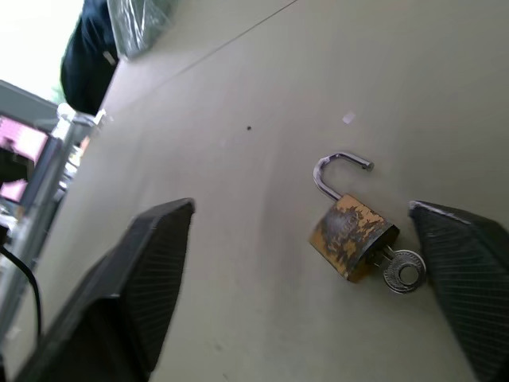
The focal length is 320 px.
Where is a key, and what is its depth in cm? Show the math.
Location: (402, 270)
Edge pixels: (396, 292), (416, 252)
Apparent span = √((416 − 396)² + (292 − 252)²) = 45 px
Real span ≈ 1.3 cm
Depth = focal length × real span / apparent span = 320 × 1.3 / 45 = 9.2 cm
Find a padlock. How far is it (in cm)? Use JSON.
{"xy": [352, 235], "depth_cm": 10.0}
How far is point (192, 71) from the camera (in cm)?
31.0
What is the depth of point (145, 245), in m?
0.067
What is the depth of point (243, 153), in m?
0.185
